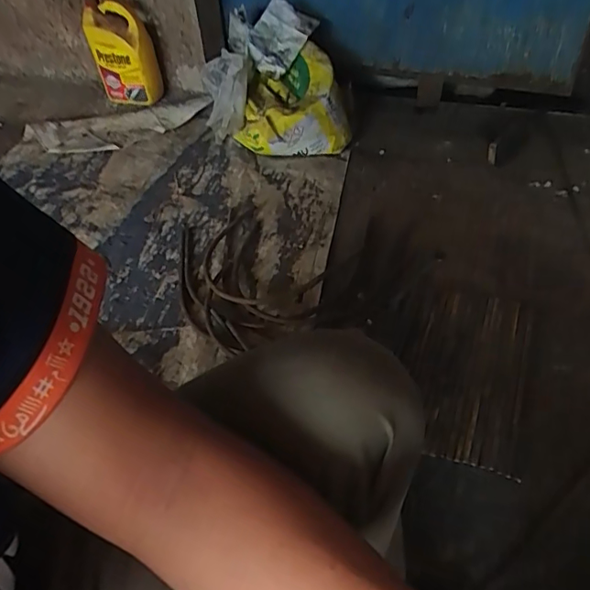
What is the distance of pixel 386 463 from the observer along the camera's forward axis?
333 mm

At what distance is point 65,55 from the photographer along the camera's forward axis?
6.453 feet

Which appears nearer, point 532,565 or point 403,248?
point 532,565

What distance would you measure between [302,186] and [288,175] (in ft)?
0.264

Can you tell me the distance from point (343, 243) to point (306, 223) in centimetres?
12.4

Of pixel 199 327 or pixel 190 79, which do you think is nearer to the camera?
pixel 199 327

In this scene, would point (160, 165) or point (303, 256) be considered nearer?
point (303, 256)

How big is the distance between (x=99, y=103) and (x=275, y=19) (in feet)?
2.247

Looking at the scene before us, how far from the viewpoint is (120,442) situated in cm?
26.0

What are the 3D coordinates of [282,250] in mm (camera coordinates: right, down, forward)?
(-28, -99, 1167)

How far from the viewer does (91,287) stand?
0.276 metres

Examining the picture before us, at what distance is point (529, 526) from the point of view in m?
0.692

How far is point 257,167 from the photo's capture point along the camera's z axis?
4.803ft

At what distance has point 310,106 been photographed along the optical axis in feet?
4.774

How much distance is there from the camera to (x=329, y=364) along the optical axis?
0.339 meters

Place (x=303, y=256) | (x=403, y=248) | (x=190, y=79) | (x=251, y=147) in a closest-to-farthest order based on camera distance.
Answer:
1. (x=403, y=248)
2. (x=303, y=256)
3. (x=251, y=147)
4. (x=190, y=79)

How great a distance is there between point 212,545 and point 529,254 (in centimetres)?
91.8

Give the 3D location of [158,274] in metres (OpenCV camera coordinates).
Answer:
(-0.304, -0.046, 1.164)

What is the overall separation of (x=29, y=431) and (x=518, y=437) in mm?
720

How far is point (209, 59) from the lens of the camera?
66.35 inches

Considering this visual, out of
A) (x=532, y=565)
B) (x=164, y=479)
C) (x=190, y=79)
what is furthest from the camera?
(x=190, y=79)

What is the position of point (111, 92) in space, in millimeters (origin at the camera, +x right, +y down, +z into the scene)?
(-621, -682, 1772)

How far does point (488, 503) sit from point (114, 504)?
61.2cm
